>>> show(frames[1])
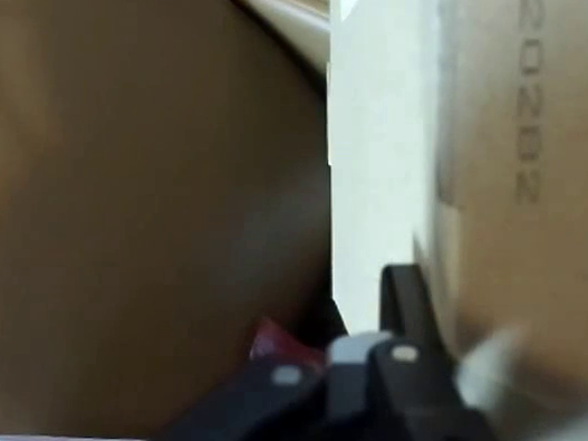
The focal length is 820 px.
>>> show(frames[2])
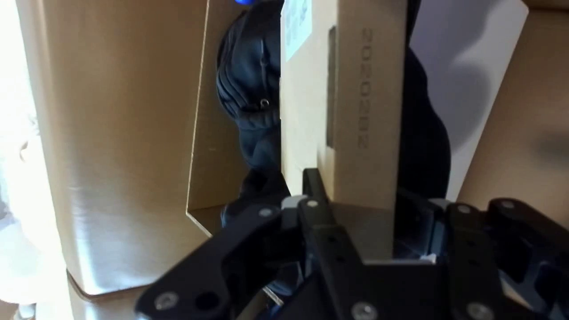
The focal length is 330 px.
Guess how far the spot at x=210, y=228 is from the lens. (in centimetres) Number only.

50.4

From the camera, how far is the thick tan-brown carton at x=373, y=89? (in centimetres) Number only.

12.2

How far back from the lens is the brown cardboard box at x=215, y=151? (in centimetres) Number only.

52.8

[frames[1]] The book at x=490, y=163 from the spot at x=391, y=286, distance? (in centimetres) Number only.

4.3

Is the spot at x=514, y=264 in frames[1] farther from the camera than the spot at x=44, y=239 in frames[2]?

no

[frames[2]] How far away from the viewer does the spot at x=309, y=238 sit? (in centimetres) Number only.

10.1

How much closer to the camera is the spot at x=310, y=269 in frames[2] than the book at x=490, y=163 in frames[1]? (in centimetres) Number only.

2.8

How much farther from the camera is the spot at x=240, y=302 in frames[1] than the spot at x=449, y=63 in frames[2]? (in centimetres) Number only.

15.2

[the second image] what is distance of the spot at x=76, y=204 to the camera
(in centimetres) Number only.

52.8

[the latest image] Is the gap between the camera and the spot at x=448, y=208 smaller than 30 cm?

yes

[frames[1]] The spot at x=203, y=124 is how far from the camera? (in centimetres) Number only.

50.4

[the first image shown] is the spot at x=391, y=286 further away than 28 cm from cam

no

